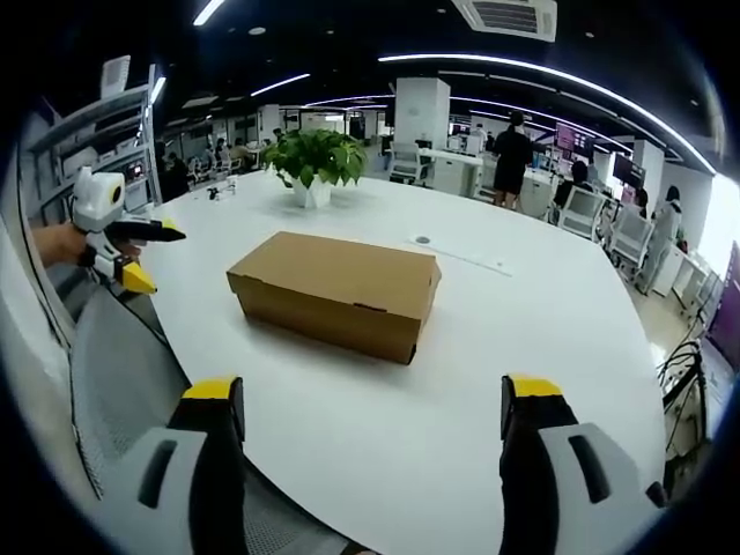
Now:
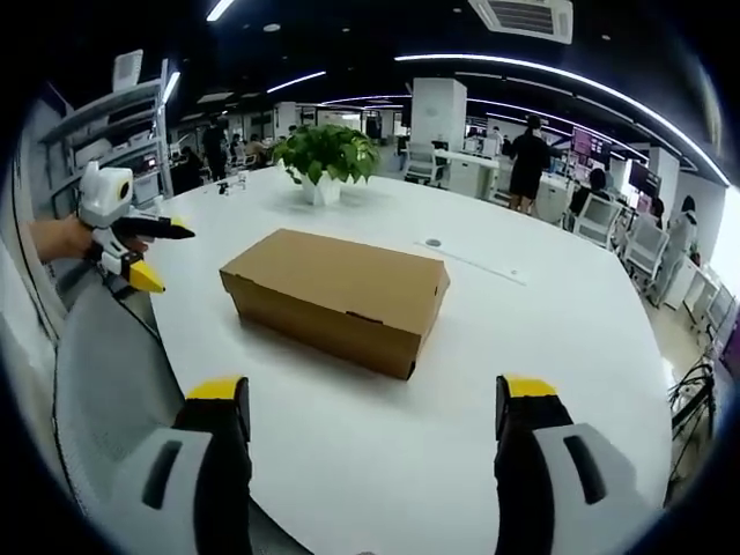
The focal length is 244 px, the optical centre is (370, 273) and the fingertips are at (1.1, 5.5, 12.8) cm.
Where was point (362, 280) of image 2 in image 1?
[363, 275]
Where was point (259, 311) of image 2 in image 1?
[265, 309]
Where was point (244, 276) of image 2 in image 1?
[252, 276]
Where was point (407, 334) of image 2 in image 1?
[410, 320]
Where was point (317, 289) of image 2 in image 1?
[323, 285]
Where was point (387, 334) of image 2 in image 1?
[391, 322]
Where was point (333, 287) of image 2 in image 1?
[337, 283]
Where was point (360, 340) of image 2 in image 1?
[363, 329]
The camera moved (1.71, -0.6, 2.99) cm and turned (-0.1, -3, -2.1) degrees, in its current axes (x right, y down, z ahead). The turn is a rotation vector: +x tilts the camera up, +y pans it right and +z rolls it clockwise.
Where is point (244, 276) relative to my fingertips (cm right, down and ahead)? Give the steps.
Same point in image 1: (252, 276)
Lens distortion: too large to triangulate
Estimated depth ≈ 29.9 cm
Right of the camera ≈ -17.1 cm
Down from the camera ≈ 0.5 cm
Offset = (right, down, depth) - fingertips = (-17.1, 0.5, 29.9) - (1.1, 5.5, 12.8) = (-18.2, -5.0, 17.1) cm
Between the fingers? no
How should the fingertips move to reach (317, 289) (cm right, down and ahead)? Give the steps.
Same point in image 1: (323, 285)
Lens distortion: small
Corrected for the turn = (323, 285) rotated by (0.1, 3, 2.1) degrees = (336, 283)
Parallax in x = 336 - 317 = 19 px
Pixels from centre = 336 - 370 = -34 px
Depth = (focal length × move right - pixels from centre × move ahead) / parallax = (244 × 1.71 - (-34) × 2.99) / 19 = (417.24 - (-101.66)) / 19 = 518.9 / 19 = 27.3 cm
Right of the camera ≈ -6.1 cm
Down from the camera ≈ 1.9 cm
Offset = (right, down, depth) - fingertips = (-6.1, 1.9, 27.3) - (1.1, 5.5, 12.8) = (-7.2, -3.6, 14.5) cm
Between the fingers? no
